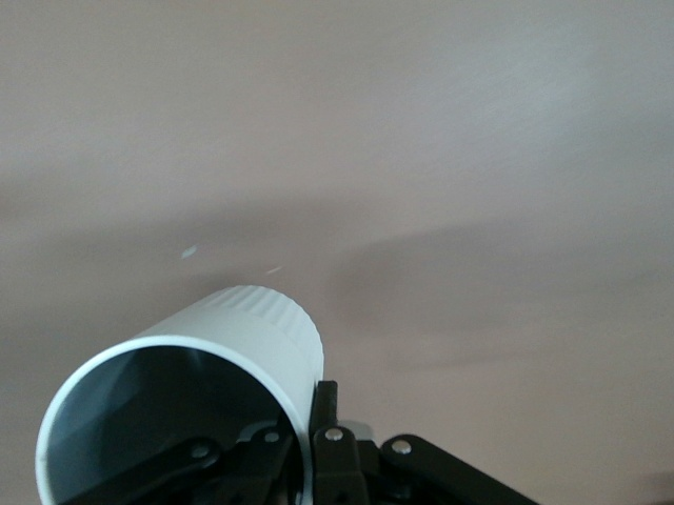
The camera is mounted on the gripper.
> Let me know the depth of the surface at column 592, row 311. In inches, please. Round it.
12 in
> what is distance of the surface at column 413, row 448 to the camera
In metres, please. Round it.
0.11 m
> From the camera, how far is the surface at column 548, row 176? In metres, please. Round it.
0.29 m
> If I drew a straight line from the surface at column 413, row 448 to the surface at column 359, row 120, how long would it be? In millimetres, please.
232 mm
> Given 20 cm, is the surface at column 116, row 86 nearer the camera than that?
no
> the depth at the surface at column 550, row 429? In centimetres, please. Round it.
33 cm
